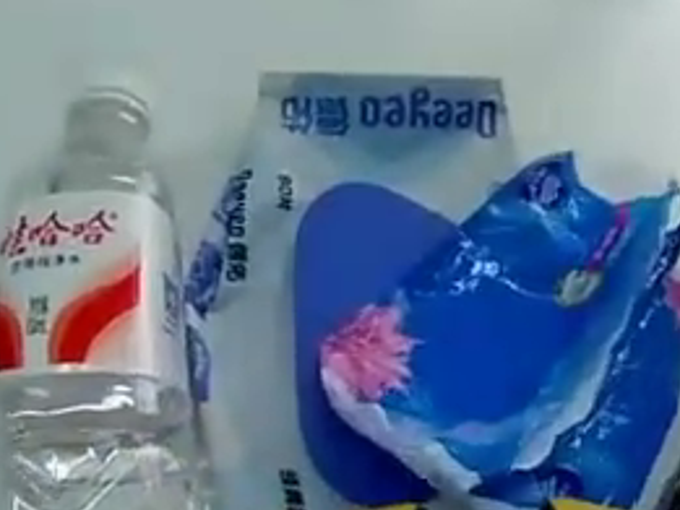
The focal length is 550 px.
**Depth difference? the point at column 655, row 71 vs. the point at column 530, row 240.**
Roughly 0.14 m.

**Tell which is farther away: the point at column 326, row 240 or the point at column 79, row 256.**
The point at column 326, row 240.

**Give me the direct distance from the point at column 355, row 407 to the point at column 29, row 206.**
Roughly 0.10 m.

